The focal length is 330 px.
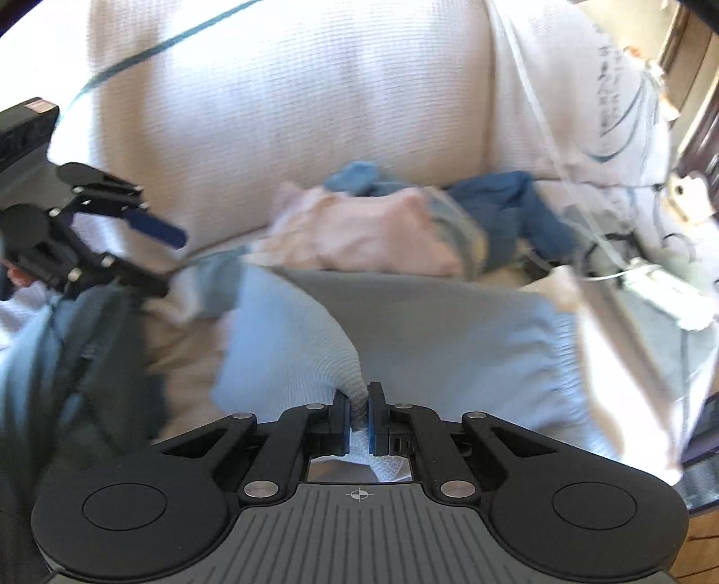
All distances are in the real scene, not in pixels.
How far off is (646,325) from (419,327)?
0.402m

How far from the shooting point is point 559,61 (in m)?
0.461

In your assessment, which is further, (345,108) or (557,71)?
(557,71)

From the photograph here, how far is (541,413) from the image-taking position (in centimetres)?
27.1

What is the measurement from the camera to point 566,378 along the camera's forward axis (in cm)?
28.0

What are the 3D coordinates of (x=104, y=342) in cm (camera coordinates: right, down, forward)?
(-25.6, 3.3, 26.1)

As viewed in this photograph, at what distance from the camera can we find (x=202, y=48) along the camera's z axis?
26.3 cm

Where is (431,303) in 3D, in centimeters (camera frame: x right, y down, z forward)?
(6.3, -0.6, 30.0)

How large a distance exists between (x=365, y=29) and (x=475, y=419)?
17.99 inches

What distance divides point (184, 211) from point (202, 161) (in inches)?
2.43

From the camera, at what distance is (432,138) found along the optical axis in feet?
1.436

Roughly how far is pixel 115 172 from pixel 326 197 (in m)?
0.250

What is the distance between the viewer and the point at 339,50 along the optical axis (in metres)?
0.325

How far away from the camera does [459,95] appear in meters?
0.418

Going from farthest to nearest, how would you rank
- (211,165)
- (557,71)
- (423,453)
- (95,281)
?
(557,71) > (211,165) > (95,281) > (423,453)

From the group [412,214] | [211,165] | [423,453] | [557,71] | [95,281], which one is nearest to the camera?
[423,453]

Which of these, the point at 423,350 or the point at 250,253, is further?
the point at 250,253

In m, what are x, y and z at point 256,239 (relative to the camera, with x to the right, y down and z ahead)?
(-0.127, -0.085, 0.387)

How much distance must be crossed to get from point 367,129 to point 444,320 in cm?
27.1

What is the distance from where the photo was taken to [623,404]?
281 mm

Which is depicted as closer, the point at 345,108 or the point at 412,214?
the point at 412,214

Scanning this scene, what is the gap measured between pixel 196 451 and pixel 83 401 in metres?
0.263

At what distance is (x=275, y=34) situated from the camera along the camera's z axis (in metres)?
0.287
